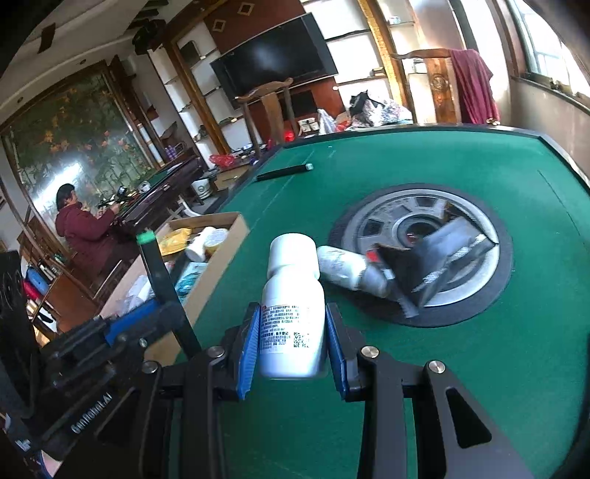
Measure how far the box at (218, 273) and the dark packet at (435, 258) are from each other. I need it in cm. A rough figure will do.
Approximately 27 centimetres.
Measure how far the white pill bottle at (293, 306) and pixel (390, 283) are from each other. I need it in cm. A rough figure will do.
Approximately 11 centimetres.
Measure how far pixel (346, 160) and pixel (127, 216) are from each other. I need it in cm. A rough figure will do.
Approximately 149 centimetres.
Measure how far pixel (220, 282) and pixel (157, 90) are from each other. I need it in cm. A rough figure will do.
Approximately 349 centimetres.
Measure how far pixel (464, 360) and pixel (314, 352) are from each other. I need it in cm. A rough figure will do.
Approximately 14 centimetres.
